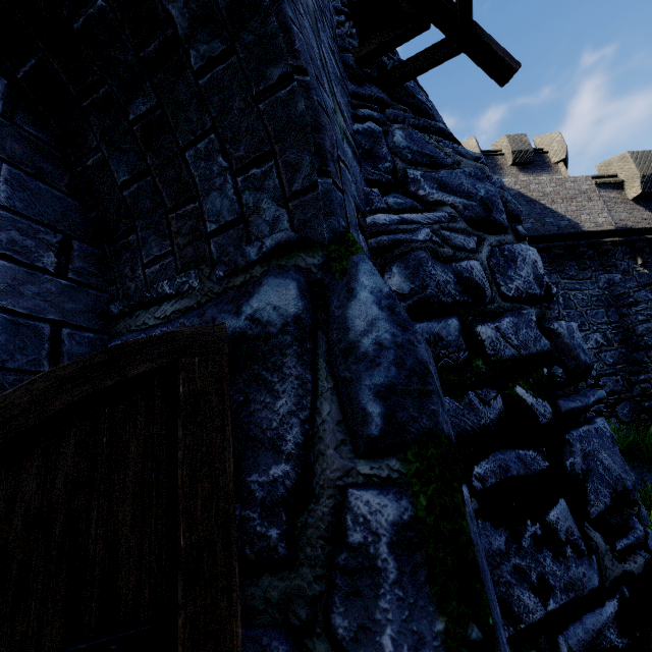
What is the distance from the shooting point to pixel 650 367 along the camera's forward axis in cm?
1042

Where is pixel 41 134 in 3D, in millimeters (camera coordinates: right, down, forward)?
(-1152, -773, 1319)

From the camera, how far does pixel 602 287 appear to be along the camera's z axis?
11.7 m

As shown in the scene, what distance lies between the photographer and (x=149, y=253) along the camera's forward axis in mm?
1319

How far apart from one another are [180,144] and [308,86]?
515 millimetres

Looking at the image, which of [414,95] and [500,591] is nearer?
[500,591]

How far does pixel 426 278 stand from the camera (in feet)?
5.48

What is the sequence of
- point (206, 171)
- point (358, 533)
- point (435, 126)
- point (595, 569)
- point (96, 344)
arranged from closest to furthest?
1. point (358, 533)
2. point (206, 171)
3. point (96, 344)
4. point (595, 569)
5. point (435, 126)

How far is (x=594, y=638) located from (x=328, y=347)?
170 centimetres

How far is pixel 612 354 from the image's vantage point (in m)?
10.8

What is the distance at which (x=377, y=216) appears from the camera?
1.85 m

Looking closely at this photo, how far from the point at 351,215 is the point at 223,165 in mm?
498

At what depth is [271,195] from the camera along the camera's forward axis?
1.11 m

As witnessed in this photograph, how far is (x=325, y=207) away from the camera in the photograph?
1.04 metres

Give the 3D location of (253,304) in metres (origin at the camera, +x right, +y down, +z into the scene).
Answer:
(-0.24, -0.07, 1.07)

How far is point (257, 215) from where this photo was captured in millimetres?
1129

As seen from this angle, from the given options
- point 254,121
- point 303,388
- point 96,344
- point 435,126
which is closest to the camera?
point 303,388

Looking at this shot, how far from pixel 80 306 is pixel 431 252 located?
160cm

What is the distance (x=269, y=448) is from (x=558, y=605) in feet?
4.79

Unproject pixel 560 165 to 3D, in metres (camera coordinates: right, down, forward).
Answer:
(13.43, -9.17, 18.64)

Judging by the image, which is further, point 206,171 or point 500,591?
point 500,591

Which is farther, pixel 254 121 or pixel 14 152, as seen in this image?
pixel 14 152

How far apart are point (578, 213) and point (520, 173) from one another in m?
7.67
